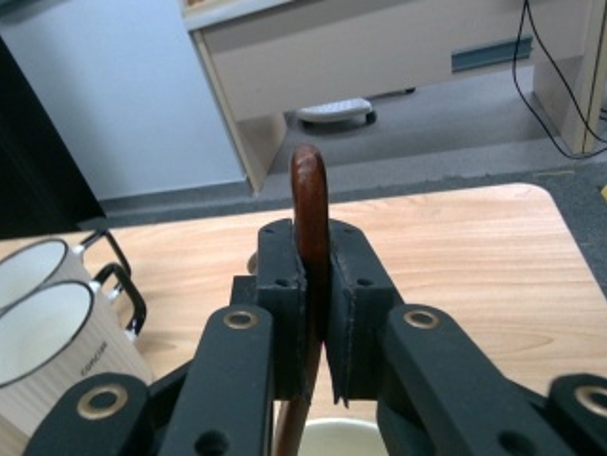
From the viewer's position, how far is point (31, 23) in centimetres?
140.0

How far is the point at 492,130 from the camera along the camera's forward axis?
5.293ft

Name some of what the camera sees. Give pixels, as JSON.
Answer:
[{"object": "spoon", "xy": [308, 213]}]

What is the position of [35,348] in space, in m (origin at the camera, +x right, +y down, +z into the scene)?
(-0.194, 0.087, 0.282)

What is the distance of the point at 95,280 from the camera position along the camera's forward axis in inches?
11.92

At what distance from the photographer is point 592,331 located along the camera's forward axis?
0.268 m

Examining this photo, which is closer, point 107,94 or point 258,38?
point 258,38

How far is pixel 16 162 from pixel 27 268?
1324 millimetres

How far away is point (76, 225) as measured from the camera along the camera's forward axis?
5.301ft

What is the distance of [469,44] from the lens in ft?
4.098

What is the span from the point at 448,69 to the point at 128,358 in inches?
51.46

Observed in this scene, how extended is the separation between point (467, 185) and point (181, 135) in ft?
3.501

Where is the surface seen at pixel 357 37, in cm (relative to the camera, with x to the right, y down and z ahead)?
(16.5, -59.0, 128.6)

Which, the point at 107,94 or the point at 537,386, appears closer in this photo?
the point at 537,386

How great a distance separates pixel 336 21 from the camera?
1.266 m

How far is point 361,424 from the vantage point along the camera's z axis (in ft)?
0.600

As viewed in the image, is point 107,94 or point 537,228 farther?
point 107,94

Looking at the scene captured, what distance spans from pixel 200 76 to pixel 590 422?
155.5 cm
